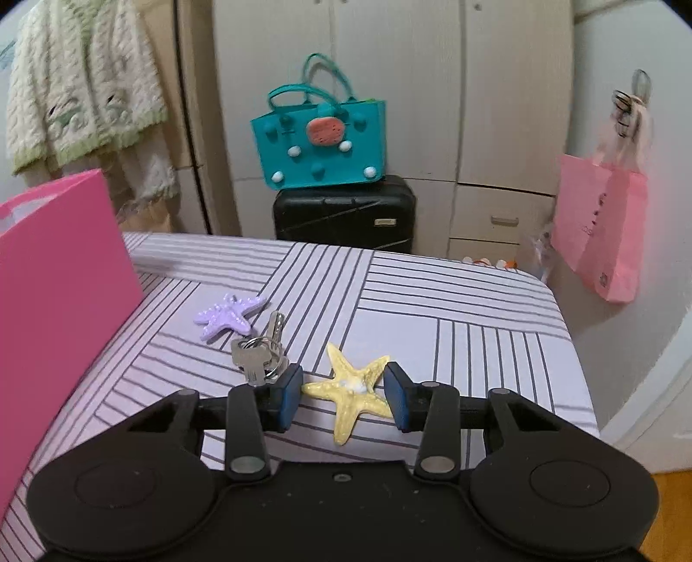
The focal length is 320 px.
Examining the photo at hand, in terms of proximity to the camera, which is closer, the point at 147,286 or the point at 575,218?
the point at 147,286

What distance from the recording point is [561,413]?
140mm

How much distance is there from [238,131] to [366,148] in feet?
1.423

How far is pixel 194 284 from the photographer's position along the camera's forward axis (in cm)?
24.4

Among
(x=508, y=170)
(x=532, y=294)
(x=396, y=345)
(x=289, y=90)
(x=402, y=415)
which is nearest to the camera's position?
(x=402, y=415)

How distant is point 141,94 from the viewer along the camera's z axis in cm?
73.5

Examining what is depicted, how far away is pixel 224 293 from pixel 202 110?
91.6 cm

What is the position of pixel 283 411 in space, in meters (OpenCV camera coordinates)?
(-0.018, 0.034, 0.093)

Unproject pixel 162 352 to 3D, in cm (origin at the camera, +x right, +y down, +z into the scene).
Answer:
(-11.6, 3.4, 18.6)

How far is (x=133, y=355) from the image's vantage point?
0.182 metres

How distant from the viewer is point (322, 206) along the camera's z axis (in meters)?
0.745

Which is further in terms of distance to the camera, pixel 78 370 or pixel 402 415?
pixel 78 370

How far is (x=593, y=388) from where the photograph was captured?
575 millimetres

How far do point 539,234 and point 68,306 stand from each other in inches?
43.52

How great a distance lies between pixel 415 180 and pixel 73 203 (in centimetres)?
90.0

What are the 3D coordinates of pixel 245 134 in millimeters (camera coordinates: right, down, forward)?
(-288, -503, 855)

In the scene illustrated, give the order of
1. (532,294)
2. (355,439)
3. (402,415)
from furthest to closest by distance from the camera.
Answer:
(532,294), (355,439), (402,415)

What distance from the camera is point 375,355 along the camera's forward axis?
7.20 inches

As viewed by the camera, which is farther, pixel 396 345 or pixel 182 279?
pixel 182 279

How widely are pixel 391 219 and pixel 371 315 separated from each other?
588 mm

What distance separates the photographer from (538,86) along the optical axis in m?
0.637

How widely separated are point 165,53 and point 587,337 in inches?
61.41

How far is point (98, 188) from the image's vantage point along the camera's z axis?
159 millimetres
